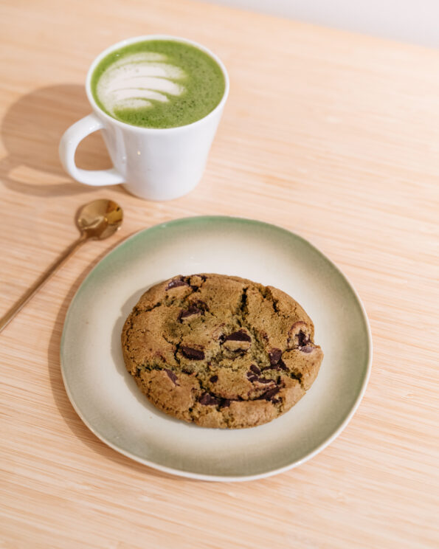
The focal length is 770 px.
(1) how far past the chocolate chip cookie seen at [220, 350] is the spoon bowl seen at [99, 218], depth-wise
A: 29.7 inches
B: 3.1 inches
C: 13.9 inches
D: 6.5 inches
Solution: B: 3.1 inches
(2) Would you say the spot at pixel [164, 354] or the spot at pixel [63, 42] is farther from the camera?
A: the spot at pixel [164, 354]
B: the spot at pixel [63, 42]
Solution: B: the spot at pixel [63, 42]
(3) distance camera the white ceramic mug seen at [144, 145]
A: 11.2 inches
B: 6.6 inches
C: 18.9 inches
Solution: C: 18.9 inches
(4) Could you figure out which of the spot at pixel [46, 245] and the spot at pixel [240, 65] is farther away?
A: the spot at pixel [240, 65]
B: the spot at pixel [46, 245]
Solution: A: the spot at pixel [240, 65]
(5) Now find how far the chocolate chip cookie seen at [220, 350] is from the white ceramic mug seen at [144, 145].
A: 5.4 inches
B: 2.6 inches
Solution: A: 5.4 inches
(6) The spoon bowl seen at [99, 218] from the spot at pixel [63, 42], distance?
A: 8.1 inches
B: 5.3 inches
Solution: A: 8.1 inches
